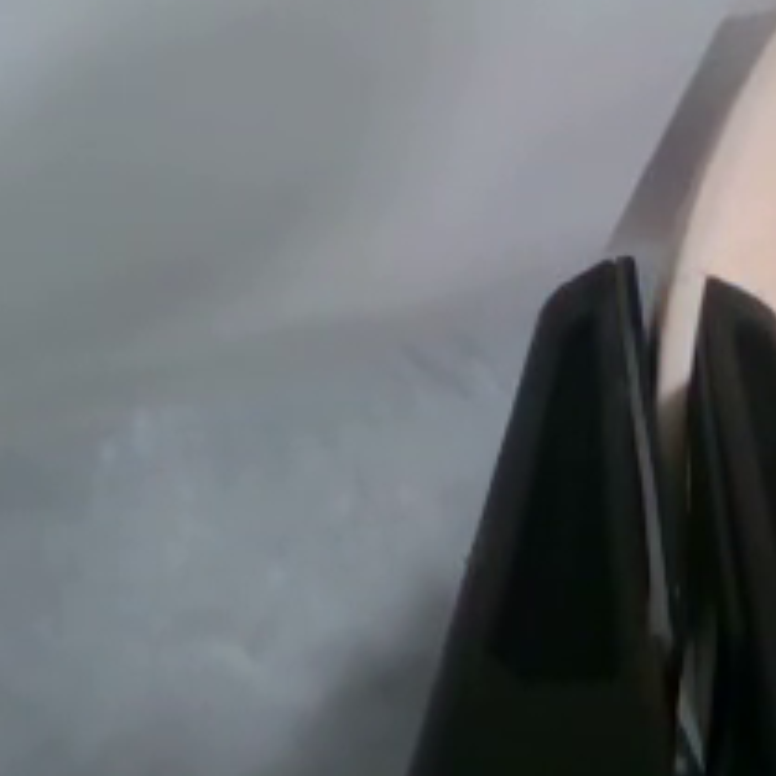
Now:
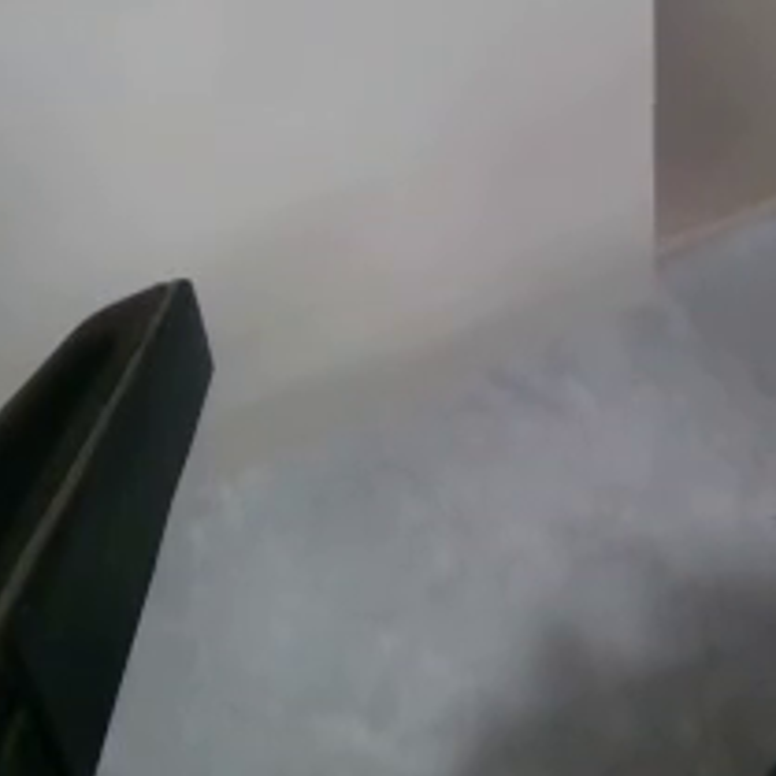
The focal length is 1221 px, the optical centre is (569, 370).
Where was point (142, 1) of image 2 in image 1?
[369, 12]
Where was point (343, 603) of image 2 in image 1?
[239, 535]
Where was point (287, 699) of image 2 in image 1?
[173, 617]
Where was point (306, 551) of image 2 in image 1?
[211, 482]
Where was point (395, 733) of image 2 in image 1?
[272, 660]
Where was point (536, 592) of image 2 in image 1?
[419, 548]
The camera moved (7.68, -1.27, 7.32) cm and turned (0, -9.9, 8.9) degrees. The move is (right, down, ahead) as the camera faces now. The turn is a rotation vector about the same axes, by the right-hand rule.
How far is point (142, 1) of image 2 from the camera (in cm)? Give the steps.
In image 1: (369, 12)
Lens distortion: small
With the camera's turn undone = (369, 12) rotated by (0, 9.9, -8.9) degrees = (529, 36)
Shift in x = 529 − 142 = 387 px
Pixels from centre = 529 − 569 = -40 px
Depth = (focal length × move right − pixels from centre × move ahead) ÷ shift = (1221 × 7.68 − (-40) × 7.32) ÷ 387 = (9377.28 − (-292.8)) ÷ 387 = 9670.08 ÷ 387 = 25.0 cm
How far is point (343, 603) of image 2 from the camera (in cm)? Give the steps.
In image 1: (239, 535)
Lens distortion: small
With the camera's turn undone = (239, 535) rotated by (0, 9.9, -8.9) degrees = (485, 562)
Shift in x = 485 − 343 = 142 px
Pixels from centre = 485 − 569 = -84 px
Depth = (focal length × move right − pixels from centre × move ahead) ÷ shift = (1221 × 7.68 − (-84) × 7.32) ÷ 142 = (9377.28 − (-614.88)) ÷ 142 = 9992.16 ÷ 142 = 70.4 cm
